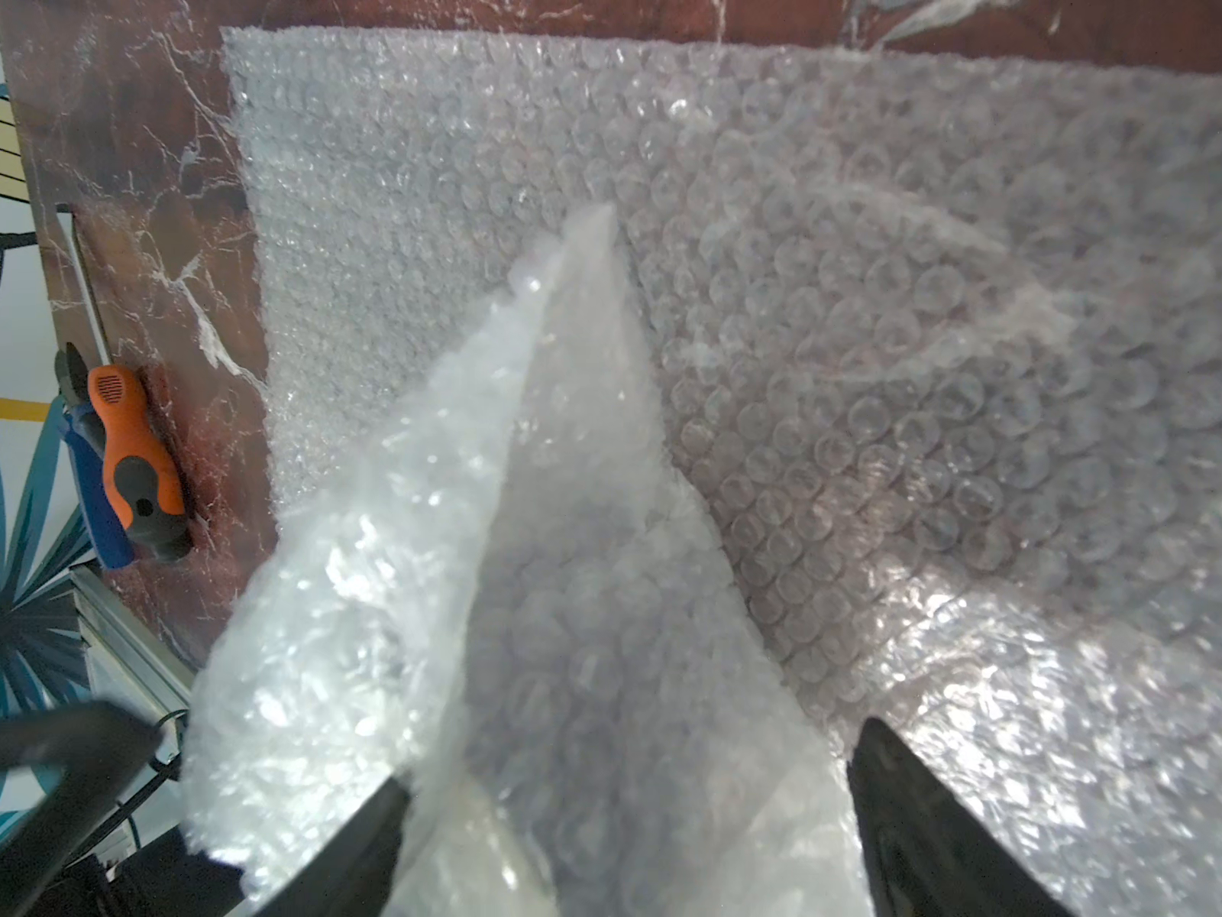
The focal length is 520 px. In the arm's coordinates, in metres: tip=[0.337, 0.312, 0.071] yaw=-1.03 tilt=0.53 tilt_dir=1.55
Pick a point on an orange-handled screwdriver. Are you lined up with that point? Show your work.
Orange-handled screwdriver: pixel (140, 472)
Where the gripper would land: (754, 606)
Gap right in the image ≈ -0.361 m
Gap up in the image ≈ 0.000 m
Image right, in the arm's axes = (cos(yaw), sin(yaw)) = (cos(-1.03), sin(-1.03)) = (0.515, -0.857)
Image up, in the arm's axes = (-sin(yaw), cos(yaw)) = (0.857, 0.515)
Move = gap right * image right + gap up * image up = -0.361 * (0.515, -0.857) + 0.000 * (0.857, 0.515) = (-0.186, 0.309) m
Target = tip + move = (0.337, 0.312) + (-0.186, 0.309) = (0.151, 0.621) m
Distance to move = sqrt((-0.186)^2 + 0.309^2) = 0.361 m
Lined up (within 0.02 m)? 0.361 >= 0.02, so no
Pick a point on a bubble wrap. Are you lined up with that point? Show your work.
Bubble wrap: pixel (1026, 319)
Where the gripper would land: (754, 606)
Gap right in the image ≈ 0.055 m
Gap up in the image ≈ 0.072 m
Image right, in the arm's axes = (cos(yaw), sin(yaw)) = (cos(-1.03), sin(-1.03)) = (0.515, -0.857)
Image up, in the arm's axes = (-sin(yaw), cos(yaw)) = (0.857, 0.515)
Move = gap right * image right + gap up * image up = 0.055 * (0.515, -0.857) + 0.072 * (0.857, 0.515) = (0.090, -0.010) m
Target = tip + move = (0.337, 0.312) + (0.090, -0.010) = (0.427, 0.302) m
Distance to move = sqrt(0.090^2 + (-0.010)^2) = 0.091 m
Lined up (within 0.02 m)? 0.091 >= 0.02, so no
